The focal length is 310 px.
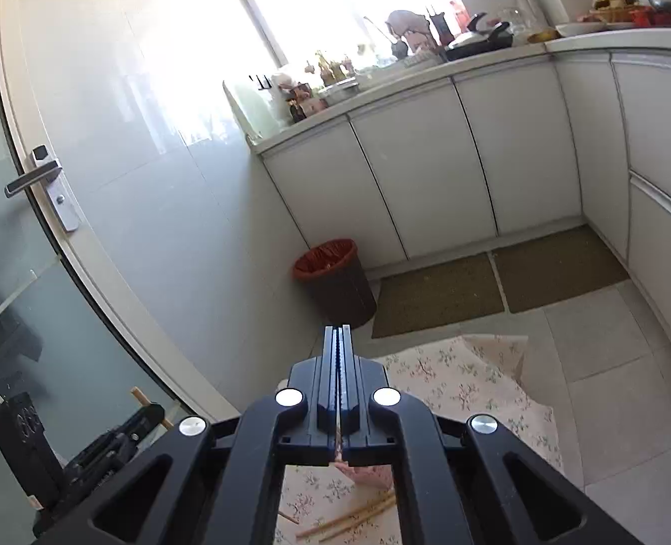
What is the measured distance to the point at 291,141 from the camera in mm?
1104

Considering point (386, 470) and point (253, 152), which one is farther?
point (253, 152)

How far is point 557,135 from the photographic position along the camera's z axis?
0.82 m

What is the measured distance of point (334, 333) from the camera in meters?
0.12

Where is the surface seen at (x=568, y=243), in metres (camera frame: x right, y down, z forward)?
(0.934, -0.108, 0.980)

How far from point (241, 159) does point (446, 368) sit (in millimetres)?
979

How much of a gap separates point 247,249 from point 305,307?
36.7cm

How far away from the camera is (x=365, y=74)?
1351 millimetres

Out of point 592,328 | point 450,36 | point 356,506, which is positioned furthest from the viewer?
point 450,36

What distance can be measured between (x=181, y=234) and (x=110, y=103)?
0.44 metres

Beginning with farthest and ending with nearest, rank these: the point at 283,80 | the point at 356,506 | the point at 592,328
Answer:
1. the point at 283,80
2. the point at 592,328
3. the point at 356,506

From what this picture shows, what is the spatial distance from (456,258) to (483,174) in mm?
396

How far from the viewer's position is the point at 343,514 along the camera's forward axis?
0.39 m

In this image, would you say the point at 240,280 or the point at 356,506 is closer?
the point at 356,506

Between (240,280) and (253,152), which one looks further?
(253,152)

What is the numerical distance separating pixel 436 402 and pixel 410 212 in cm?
81.4

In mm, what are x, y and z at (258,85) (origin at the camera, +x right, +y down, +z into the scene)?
(-373, -892, 1251)

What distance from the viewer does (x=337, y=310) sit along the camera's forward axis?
1180mm

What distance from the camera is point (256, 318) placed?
3.206ft

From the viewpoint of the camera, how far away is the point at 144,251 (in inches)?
25.61

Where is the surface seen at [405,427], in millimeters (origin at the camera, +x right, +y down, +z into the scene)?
(16, 36, 65)

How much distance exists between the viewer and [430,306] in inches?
43.83

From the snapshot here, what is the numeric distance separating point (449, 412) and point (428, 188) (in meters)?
0.84
